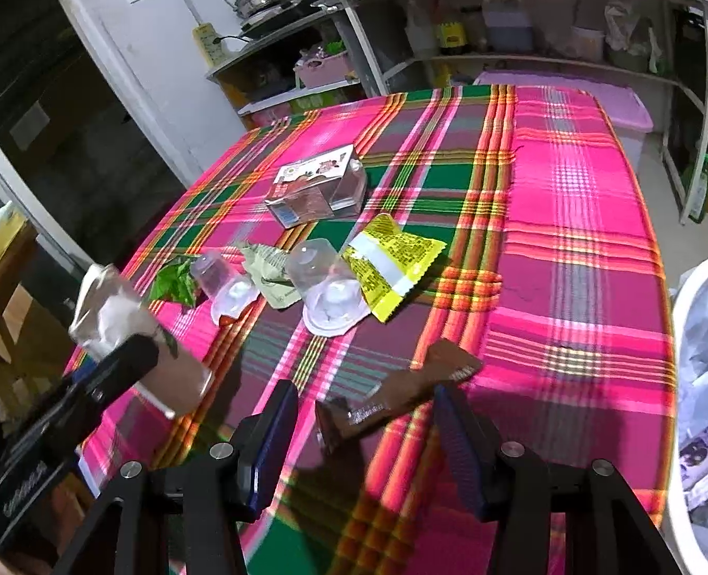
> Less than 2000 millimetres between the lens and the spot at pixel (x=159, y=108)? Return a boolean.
true
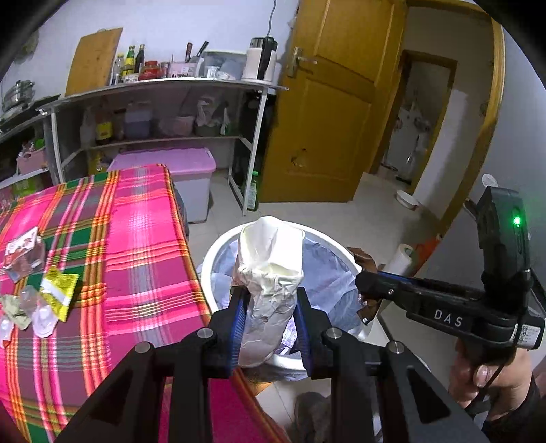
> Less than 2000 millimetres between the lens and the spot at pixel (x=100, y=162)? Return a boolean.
true
